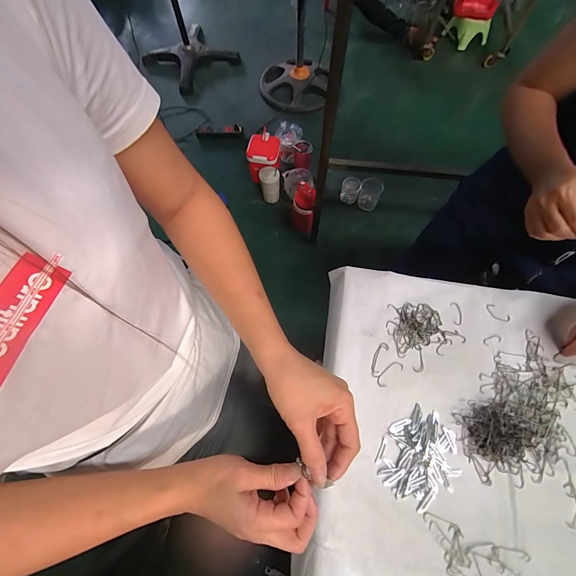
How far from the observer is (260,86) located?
5.666 ft

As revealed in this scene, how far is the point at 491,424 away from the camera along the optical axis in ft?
1.316

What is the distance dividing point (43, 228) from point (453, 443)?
0.504m

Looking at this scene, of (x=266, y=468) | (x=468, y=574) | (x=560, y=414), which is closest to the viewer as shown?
(x=266, y=468)

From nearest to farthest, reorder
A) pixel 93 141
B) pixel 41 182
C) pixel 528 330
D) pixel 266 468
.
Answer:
pixel 41 182 → pixel 93 141 → pixel 266 468 → pixel 528 330

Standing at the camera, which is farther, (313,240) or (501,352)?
(313,240)

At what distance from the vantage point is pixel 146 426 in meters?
0.320

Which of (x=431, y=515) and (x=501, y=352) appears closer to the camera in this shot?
(x=431, y=515)

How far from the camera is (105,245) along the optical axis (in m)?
0.188

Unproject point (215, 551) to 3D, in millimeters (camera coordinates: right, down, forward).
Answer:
(-241, 883, 988)

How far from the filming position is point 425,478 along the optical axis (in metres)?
0.385

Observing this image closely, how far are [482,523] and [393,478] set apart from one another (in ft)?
0.389

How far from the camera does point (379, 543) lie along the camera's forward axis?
14.33 inches

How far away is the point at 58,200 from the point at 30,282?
47mm

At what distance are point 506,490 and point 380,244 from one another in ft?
3.950

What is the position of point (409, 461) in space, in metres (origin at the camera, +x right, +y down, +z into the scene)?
(0.163, 0.232, 0.396)

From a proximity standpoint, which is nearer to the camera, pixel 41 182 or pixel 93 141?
pixel 41 182

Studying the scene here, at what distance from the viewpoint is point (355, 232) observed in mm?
1508

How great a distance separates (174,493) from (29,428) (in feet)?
0.467

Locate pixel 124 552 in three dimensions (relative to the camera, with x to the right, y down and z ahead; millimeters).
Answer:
(-544, 881, 984)

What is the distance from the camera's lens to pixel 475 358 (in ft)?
1.477

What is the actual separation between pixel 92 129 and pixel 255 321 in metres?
0.184

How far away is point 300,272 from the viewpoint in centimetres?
152.9
